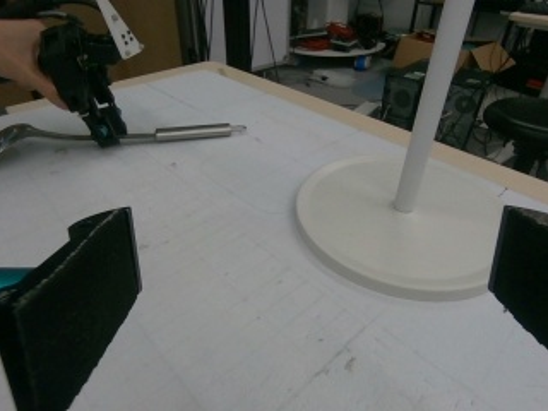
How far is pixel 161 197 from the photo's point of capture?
1.285ft

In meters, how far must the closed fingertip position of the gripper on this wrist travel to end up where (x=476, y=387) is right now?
0.19

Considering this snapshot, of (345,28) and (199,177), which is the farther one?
(345,28)

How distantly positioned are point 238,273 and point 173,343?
76 mm

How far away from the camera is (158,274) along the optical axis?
0.994ft

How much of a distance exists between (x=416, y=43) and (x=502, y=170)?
8.080ft

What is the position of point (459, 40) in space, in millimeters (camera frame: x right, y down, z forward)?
(134, -120, 267)

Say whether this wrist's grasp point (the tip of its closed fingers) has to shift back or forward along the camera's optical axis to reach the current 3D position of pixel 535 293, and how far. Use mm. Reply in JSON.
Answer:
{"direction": "back", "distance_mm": 35}

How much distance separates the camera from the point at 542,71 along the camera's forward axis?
8.204 ft

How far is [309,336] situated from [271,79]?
8.708 feet

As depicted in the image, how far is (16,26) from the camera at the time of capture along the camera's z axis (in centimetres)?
37.9

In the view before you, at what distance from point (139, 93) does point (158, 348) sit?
1.697ft

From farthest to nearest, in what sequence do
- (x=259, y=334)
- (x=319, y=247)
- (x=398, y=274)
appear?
1. (x=319, y=247)
2. (x=398, y=274)
3. (x=259, y=334)

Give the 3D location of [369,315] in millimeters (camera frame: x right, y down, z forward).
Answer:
(69, 80, 270)

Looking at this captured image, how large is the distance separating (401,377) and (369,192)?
19.2 centimetres

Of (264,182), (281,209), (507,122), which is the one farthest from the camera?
(507,122)

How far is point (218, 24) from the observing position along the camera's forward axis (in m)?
1.97

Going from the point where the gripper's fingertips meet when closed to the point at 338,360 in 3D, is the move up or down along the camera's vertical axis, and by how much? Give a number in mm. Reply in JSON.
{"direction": "down", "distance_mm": 95}

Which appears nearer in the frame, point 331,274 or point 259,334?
point 259,334

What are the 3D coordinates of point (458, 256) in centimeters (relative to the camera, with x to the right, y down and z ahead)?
(15.1, 4.1, 30.4)

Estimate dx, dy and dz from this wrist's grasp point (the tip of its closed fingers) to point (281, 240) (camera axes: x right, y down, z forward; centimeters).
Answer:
(-0.2, 2.5, 22.4)

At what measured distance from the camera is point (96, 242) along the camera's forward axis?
72mm

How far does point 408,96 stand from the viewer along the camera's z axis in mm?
1681

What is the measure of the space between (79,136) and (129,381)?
36.6cm

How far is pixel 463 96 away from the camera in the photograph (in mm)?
1670

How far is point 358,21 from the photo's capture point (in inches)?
126.96

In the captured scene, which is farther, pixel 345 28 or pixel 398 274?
pixel 345 28
